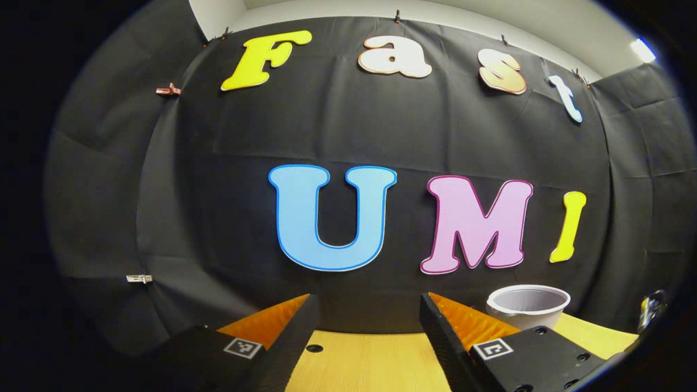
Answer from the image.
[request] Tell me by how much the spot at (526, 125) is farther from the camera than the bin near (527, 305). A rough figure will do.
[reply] Roughly 0.11 m
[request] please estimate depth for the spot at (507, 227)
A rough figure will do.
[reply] Roughly 0.51 m
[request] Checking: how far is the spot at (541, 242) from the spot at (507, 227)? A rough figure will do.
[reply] Roughly 0.19 m
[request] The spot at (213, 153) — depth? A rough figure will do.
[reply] Roughly 0.55 m
